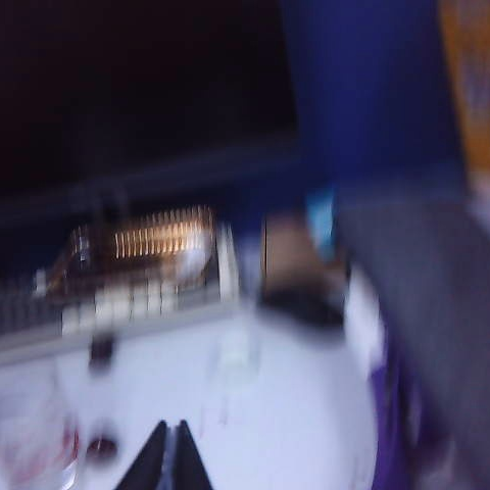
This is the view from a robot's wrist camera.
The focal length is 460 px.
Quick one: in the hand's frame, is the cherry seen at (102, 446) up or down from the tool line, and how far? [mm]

322 millimetres down.

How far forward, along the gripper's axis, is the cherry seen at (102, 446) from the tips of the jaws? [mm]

218 millimetres.

